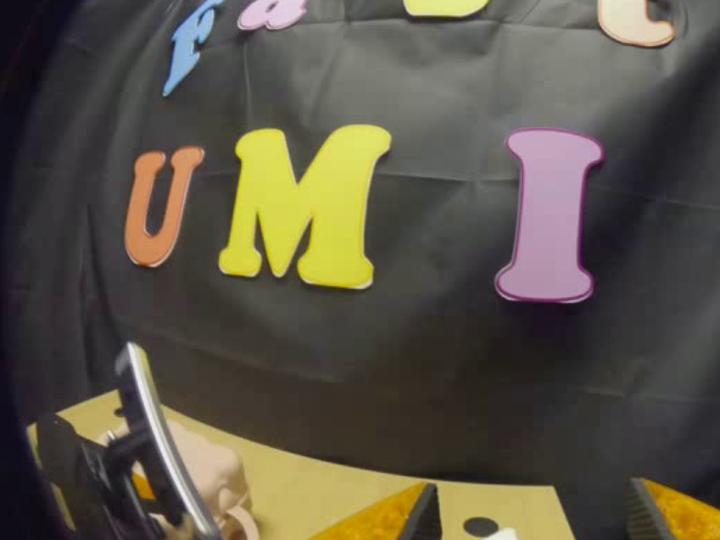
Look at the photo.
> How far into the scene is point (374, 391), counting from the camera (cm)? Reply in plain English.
Looking through the camera, point (374, 391) is about 77.5 centimetres away.
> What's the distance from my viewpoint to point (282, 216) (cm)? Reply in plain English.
The z-distance from the camera to point (282, 216) is 83.8 centimetres.
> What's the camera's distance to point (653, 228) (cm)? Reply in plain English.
From where the picture was taken, point (653, 228) is about 64.3 centimetres away.
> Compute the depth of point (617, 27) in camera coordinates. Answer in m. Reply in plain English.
The camera sees point (617, 27) at a depth of 0.667 metres.
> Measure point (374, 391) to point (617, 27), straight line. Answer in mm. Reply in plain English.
Point (617, 27) lies at a distance from point (374, 391) of about 892 millimetres.
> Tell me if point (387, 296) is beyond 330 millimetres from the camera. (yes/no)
Yes.
